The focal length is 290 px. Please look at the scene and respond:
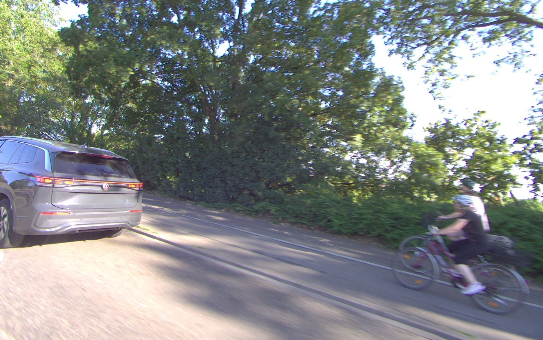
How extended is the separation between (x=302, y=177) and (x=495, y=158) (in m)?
7.23

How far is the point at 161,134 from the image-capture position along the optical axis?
1220cm

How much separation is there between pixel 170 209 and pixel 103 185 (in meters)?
5.92

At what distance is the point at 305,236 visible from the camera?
308 inches

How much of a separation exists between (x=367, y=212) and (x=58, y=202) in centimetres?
691

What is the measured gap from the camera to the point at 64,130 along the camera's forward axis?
2078cm

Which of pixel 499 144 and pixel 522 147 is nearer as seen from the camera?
pixel 499 144

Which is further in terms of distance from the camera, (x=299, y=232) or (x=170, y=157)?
(x=170, y=157)

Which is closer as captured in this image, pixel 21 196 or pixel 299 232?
pixel 21 196

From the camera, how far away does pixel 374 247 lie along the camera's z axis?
23.8 ft

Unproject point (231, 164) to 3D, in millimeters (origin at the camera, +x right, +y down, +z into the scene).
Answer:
(-1482, -191, 10714)

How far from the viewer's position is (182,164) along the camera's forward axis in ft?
38.0

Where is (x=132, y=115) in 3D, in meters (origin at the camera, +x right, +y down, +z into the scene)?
(-6.79, -2.56, 14.17)

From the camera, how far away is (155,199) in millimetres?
4694

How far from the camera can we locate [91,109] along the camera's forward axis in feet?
74.6

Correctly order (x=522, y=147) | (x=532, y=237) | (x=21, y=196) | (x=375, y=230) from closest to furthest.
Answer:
(x=21, y=196) → (x=532, y=237) → (x=375, y=230) → (x=522, y=147)

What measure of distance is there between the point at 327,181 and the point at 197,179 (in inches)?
196

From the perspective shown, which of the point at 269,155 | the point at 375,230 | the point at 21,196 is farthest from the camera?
the point at 269,155

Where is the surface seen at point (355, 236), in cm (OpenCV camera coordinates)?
(234, 178, 799)

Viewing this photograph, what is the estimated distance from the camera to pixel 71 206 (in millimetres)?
3624

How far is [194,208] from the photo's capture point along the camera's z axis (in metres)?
10.4

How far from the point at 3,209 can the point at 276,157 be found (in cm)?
709

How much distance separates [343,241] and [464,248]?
353 centimetres
